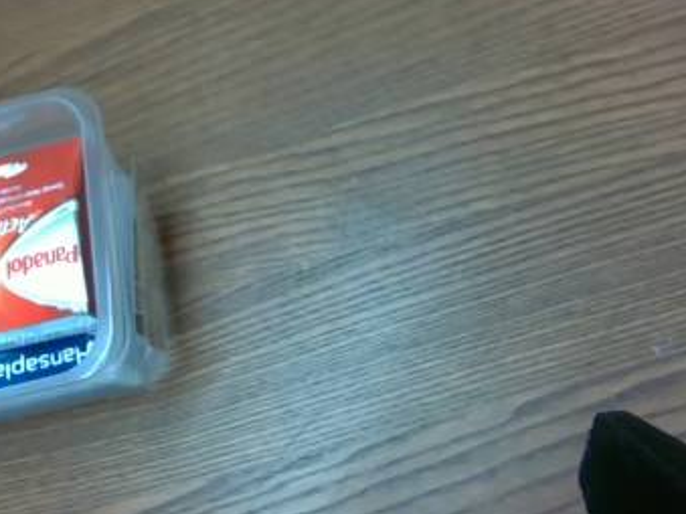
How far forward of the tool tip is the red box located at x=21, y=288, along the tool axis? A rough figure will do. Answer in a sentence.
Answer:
Ignoring sideways offset, the red box located at x=21, y=288 is ahead of the fingertips along the gripper's pointing direction by 18 cm.
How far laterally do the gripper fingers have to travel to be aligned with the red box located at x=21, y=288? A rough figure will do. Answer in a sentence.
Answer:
The lateral move that lines the hand up with the red box located at x=21, y=288 is 11 cm to the left.
